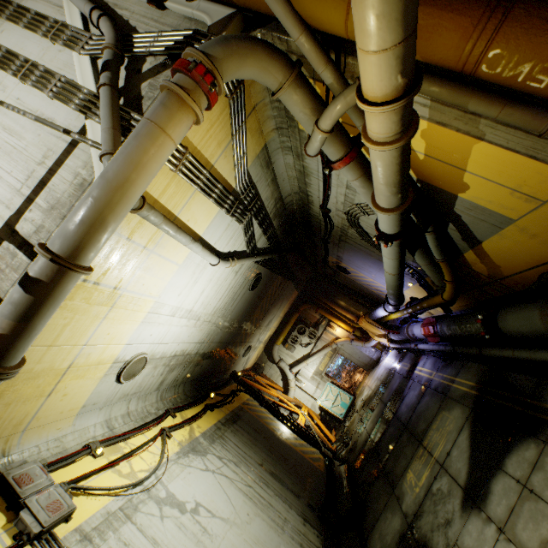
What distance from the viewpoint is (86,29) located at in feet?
16.2

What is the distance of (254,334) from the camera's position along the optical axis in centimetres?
1581

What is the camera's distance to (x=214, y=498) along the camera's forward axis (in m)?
6.55

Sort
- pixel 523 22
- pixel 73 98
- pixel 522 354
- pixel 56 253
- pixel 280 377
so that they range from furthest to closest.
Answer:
pixel 280 377
pixel 522 354
pixel 73 98
pixel 56 253
pixel 523 22

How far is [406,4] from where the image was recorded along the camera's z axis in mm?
2090

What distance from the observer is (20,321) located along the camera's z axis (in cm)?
318

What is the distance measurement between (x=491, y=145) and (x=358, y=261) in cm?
795

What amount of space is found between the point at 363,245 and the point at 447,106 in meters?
6.22

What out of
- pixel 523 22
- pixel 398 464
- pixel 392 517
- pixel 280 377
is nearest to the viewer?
pixel 523 22

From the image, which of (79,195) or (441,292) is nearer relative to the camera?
(79,195)

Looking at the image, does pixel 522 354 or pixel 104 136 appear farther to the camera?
pixel 522 354

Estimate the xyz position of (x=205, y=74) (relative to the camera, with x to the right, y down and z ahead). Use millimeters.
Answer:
(-847, -2445, 3365)

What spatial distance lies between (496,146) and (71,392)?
27.1 feet

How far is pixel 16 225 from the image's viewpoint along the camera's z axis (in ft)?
13.8

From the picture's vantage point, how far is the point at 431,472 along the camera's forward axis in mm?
6520

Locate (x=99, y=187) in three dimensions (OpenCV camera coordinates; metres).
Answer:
(-2.11, -1.05, 3.32)

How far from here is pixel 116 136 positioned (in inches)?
151

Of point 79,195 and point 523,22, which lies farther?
point 79,195

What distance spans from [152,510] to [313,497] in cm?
603

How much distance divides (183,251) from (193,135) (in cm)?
239

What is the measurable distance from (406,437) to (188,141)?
33.2ft

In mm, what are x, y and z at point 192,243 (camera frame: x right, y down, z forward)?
(-1679, -624, 5625)

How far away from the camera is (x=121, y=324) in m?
5.52
